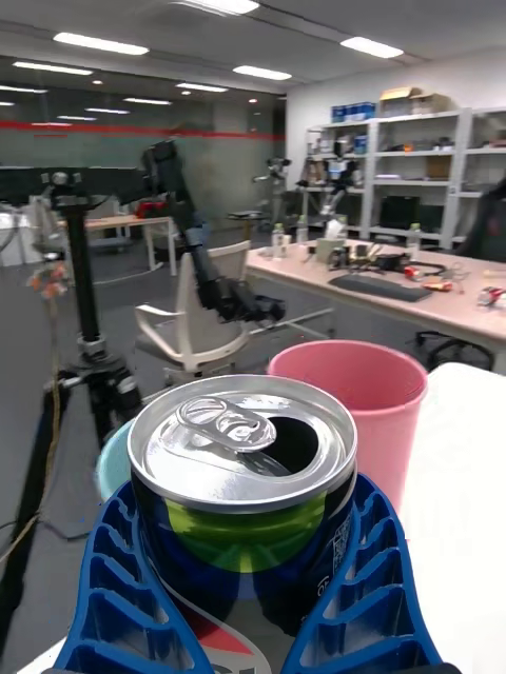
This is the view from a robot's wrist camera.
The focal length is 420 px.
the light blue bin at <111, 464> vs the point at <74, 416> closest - The light blue bin at <111, 464>
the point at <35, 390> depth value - 2.5 m
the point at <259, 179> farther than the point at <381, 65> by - 1.5 m
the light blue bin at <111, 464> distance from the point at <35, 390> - 2.6 m
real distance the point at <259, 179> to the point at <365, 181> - 2.0 m
